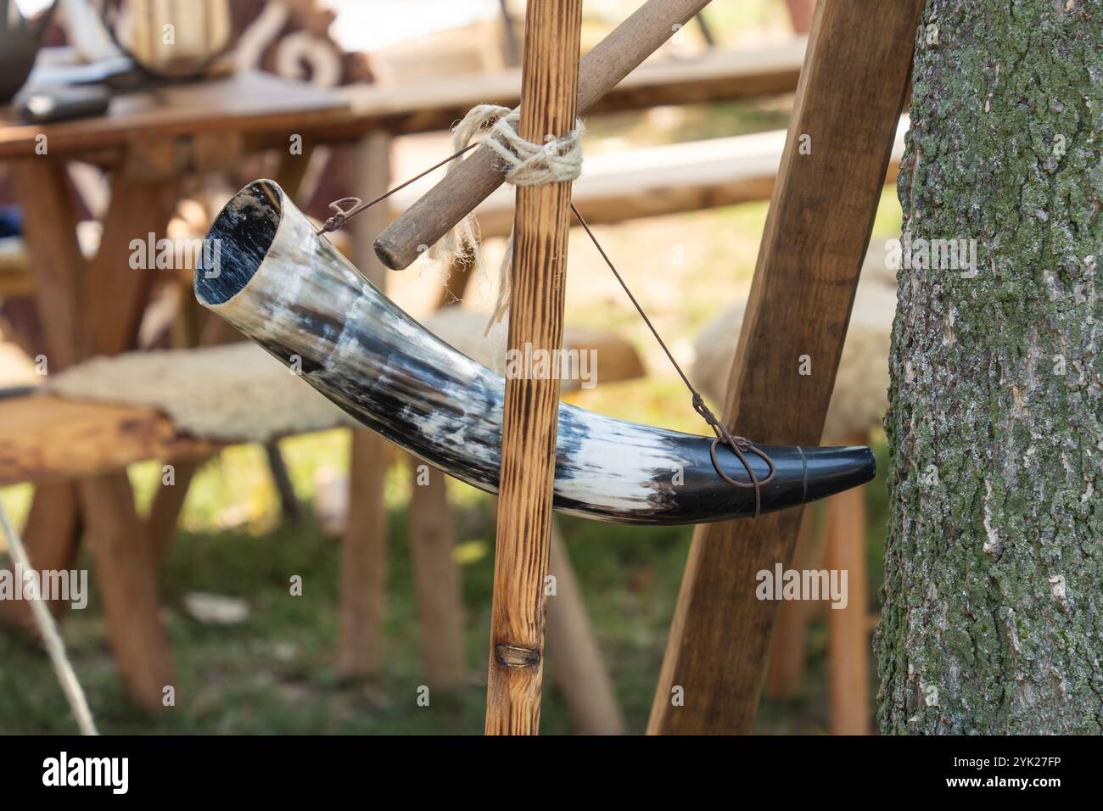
Looking through the camera, pixel (911, 493) is about 1.36 meters away.
Looking through the camera, the white twine at pixel (517, 175) is about 1.25 meters away.
Looking through the camera, pixel (21, 634) is about 2.38 meters away.
Looking through the camera, the wooden stand leg at pixel (105, 330) is about 2.17 meters away.
Looking through the camera, the wooden bench leg at pixel (852, 616) is about 1.93 meters away.
Looking through the camera, pixel (525, 338) is about 1.26 meters away.
